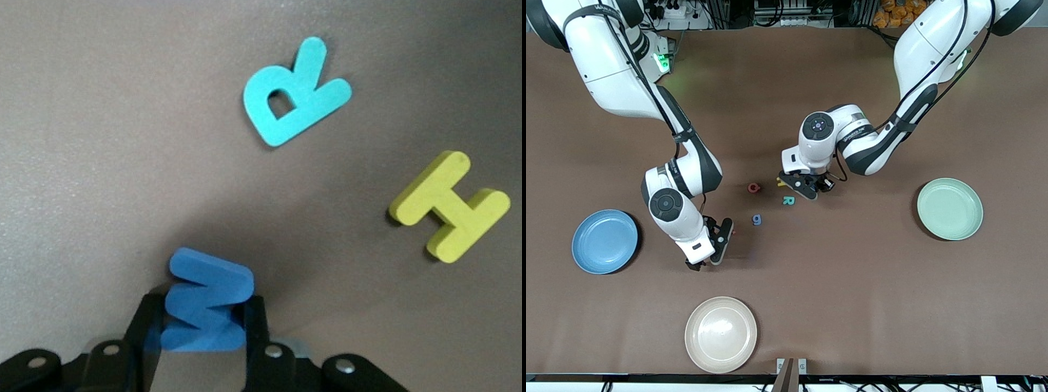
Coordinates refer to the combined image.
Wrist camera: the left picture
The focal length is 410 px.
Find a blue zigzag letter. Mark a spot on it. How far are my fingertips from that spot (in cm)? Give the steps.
Where the fingertips would meet: pixel (202, 331), depth ≈ 16.4 cm
Blue zigzag letter: pixel (207, 302), depth ≈ 14.8 cm
Ahead = object depth − fingertip depth = 14.8 − 16.4 = -1.6 cm
Right of the fingertips ≈ 0.3 cm
Down from the fingertips ≈ -1.7 cm
Total distance = √(ahead² + right² + down²) = √((-1.6)² + 0.3² + (-1.7)²) = 2.4 cm
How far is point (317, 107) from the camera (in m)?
0.14
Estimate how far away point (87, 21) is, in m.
0.14
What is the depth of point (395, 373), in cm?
15.8
